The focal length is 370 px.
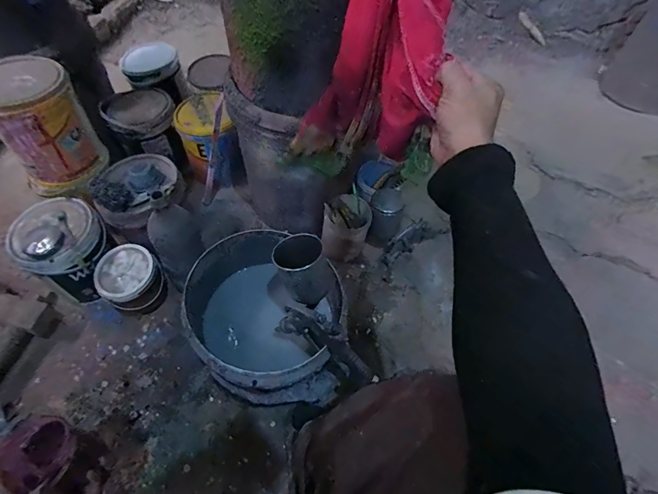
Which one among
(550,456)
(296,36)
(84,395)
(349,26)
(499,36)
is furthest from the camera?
(499,36)

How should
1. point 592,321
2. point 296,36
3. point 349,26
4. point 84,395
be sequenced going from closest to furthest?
point 349,26 → point 296,36 → point 84,395 → point 592,321

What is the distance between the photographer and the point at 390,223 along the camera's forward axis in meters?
0.926

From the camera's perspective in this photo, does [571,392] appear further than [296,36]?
No

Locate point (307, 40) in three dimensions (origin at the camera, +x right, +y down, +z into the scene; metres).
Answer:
(-0.036, -0.308, 0.550)

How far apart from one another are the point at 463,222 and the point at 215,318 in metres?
0.543

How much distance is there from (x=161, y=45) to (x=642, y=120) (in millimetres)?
1799

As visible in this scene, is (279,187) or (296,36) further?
(279,187)

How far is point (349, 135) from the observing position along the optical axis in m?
0.599

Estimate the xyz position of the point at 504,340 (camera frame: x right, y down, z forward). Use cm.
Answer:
(13.0, 7.1, 29.4)

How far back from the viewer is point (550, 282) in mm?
296

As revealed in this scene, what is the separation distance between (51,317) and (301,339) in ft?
2.179

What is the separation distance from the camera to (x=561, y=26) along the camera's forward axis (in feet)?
5.638

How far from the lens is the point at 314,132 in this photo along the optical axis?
1.943 feet

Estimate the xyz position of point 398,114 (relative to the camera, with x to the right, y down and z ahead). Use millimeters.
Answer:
(79, -157, 449)

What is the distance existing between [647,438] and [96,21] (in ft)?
7.763

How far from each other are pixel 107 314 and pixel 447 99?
896 mm

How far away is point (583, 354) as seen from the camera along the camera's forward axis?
0.265 meters

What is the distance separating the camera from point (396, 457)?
1.170 feet

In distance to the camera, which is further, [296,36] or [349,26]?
[296,36]

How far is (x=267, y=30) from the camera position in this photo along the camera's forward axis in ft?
1.858

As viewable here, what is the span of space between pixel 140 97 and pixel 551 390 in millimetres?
1229

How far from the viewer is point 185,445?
0.717m
